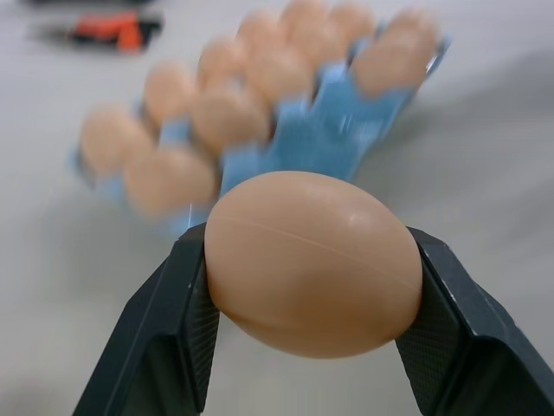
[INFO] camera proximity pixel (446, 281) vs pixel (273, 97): pixel (446, 281)
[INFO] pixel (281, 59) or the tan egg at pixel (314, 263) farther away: pixel (281, 59)
